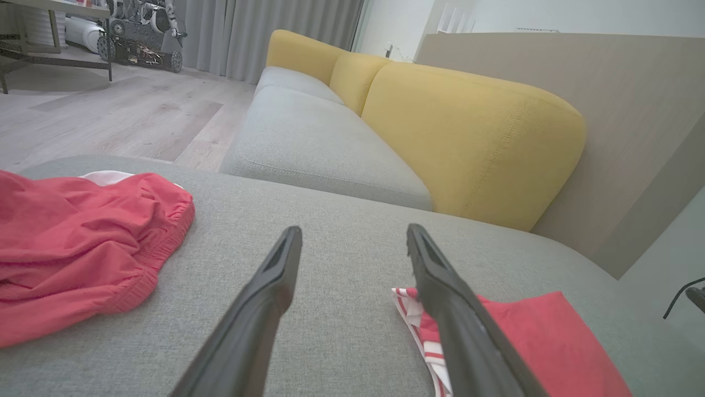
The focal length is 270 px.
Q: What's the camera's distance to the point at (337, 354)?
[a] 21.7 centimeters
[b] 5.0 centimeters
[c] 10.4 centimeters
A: a
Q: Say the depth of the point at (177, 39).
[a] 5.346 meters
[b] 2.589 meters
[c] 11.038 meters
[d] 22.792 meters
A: b
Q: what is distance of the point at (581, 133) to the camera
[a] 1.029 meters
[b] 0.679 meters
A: b
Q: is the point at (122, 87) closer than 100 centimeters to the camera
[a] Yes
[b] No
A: b
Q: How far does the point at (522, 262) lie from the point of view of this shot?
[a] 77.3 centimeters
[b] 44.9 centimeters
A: b
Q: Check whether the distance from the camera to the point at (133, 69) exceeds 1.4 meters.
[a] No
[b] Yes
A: b
